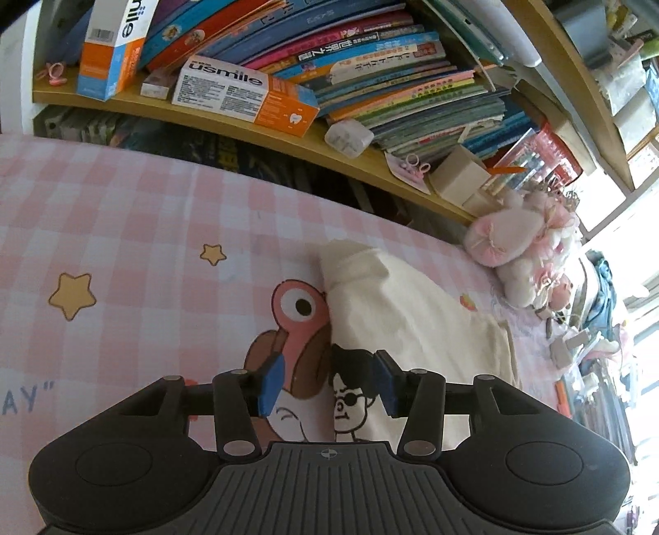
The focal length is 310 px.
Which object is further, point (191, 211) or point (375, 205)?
point (375, 205)

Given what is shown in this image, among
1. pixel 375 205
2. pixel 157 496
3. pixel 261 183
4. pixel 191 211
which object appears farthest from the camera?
pixel 375 205

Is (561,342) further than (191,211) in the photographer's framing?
Yes

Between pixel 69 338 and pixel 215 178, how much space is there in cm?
18.8

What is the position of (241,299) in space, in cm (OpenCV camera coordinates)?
(-6.2, 1.1, 21.0)

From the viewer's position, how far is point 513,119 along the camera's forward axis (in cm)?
35.8

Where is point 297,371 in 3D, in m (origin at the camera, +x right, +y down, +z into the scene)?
(-0.022, 0.059, 0.202)

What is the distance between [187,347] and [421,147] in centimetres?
37.4

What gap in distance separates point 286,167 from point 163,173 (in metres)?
0.227

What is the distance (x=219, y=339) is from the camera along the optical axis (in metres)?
0.186

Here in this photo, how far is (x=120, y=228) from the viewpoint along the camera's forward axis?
0.608ft

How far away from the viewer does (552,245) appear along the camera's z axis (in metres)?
0.369

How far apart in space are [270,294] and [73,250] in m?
0.153

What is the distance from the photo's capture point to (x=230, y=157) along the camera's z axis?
1.217ft

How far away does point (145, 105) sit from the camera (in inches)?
8.33

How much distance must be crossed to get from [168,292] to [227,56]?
24.9 cm

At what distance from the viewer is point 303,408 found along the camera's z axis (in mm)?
189

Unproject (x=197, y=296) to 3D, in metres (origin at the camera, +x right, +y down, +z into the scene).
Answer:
(-0.089, 0.008, 0.194)

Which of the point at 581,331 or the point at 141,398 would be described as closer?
the point at 141,398

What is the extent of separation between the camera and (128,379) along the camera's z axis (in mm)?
142

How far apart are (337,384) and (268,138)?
235 millimetres

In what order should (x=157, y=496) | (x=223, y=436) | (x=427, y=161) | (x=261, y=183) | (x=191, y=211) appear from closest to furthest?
(x=157, y=496), (x=223, y=436), (x=191, y=211), (x=261, y=183), (x=427, y=161)

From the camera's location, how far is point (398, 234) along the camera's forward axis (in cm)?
36.2
